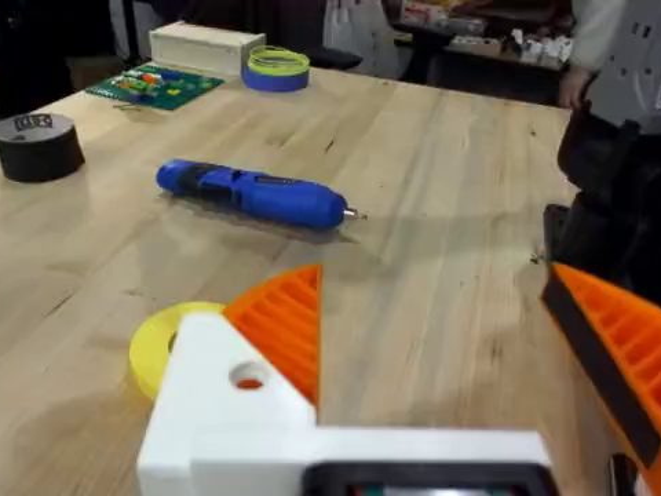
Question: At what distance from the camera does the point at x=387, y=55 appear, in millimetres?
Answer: ~1655 millimetres

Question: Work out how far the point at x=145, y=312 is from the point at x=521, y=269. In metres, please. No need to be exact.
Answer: ~0.35 metres

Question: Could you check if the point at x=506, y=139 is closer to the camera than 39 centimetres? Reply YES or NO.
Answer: NO

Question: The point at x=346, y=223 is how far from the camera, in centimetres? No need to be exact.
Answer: ~53 centimetres

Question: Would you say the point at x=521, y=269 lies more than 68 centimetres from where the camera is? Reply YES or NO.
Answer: NO

